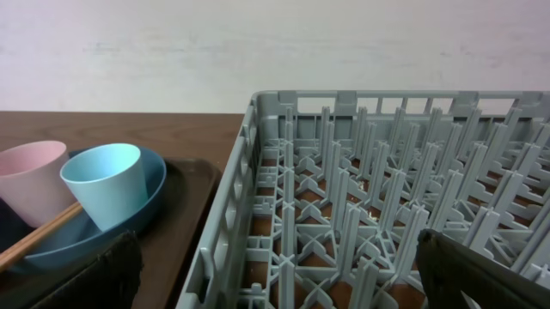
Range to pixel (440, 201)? About 0.295 m
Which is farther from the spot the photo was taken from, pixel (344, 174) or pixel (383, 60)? Pixel (383, 60)
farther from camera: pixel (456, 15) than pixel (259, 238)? Yes
